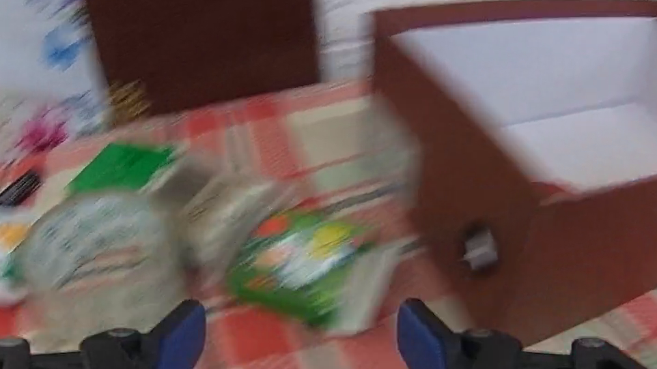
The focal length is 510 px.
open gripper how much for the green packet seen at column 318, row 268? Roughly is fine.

That'd be about 8 centimeters.

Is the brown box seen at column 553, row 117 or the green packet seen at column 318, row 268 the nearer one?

It looks like the green packet is nearer.

